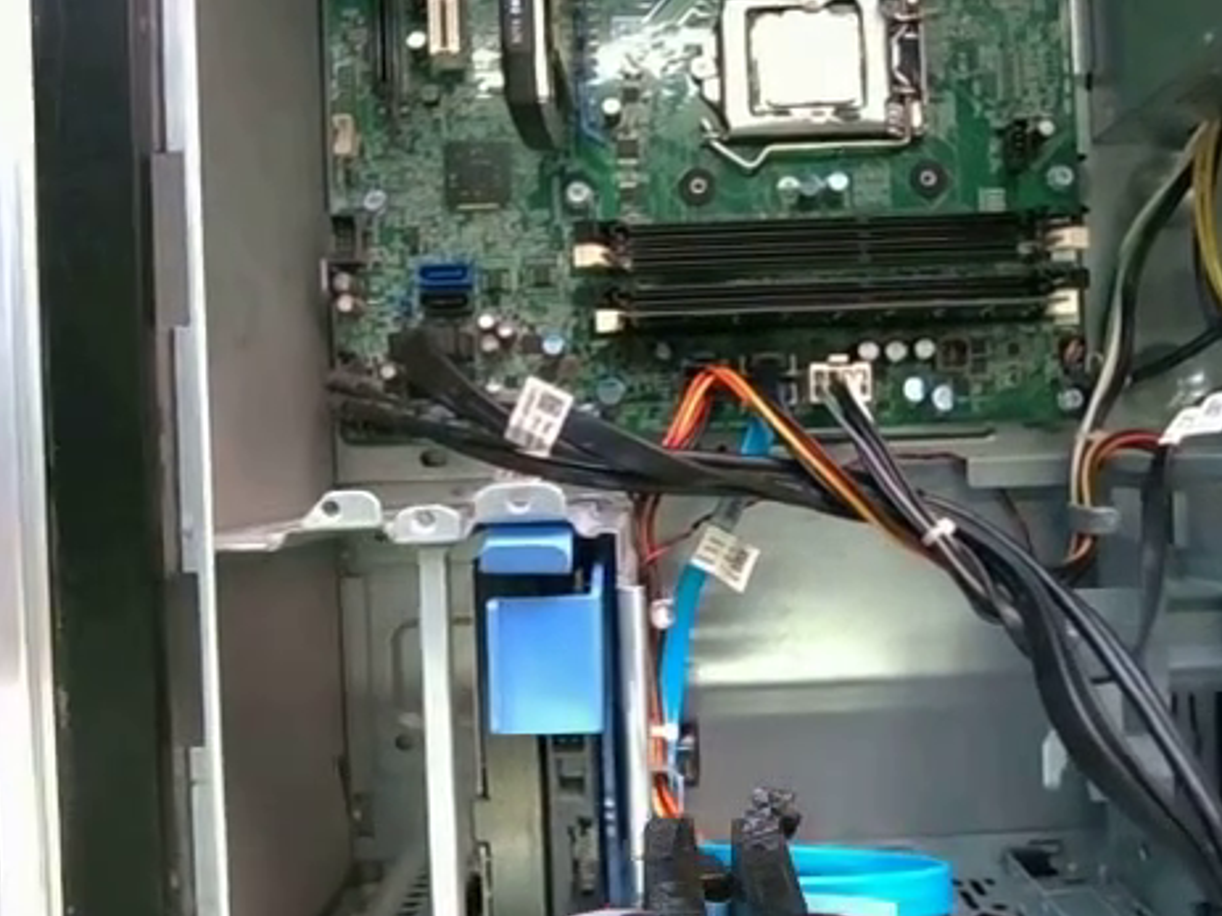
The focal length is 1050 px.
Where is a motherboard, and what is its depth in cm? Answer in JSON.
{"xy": [700, 83], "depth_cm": 33.8}
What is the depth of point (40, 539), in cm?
35.8
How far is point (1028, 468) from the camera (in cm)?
34.4
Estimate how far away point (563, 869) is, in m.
0.203
